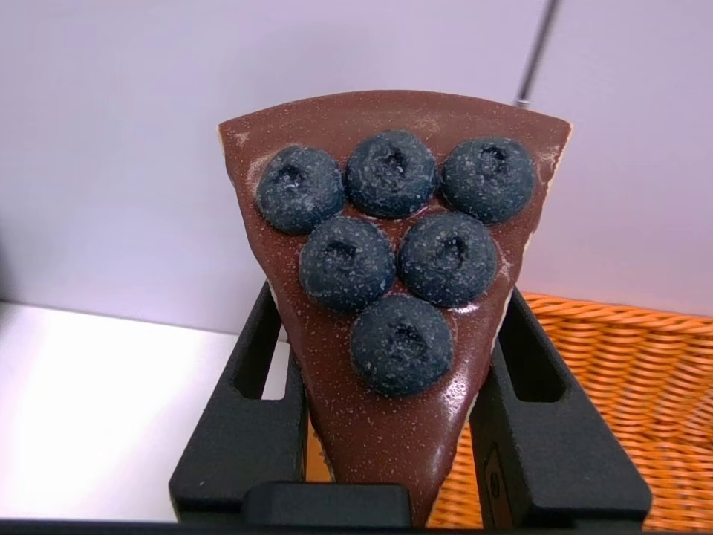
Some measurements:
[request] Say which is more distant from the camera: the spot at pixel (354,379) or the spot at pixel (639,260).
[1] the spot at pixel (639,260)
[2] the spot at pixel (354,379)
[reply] [1] the spot at pixel (639,260)
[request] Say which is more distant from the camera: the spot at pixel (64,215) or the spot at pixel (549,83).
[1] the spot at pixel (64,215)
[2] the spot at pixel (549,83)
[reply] [1] the spot at pixel (64,215)
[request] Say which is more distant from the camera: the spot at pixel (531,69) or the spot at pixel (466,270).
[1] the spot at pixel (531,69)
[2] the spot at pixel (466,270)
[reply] [1] the spot at pixel (531,69)
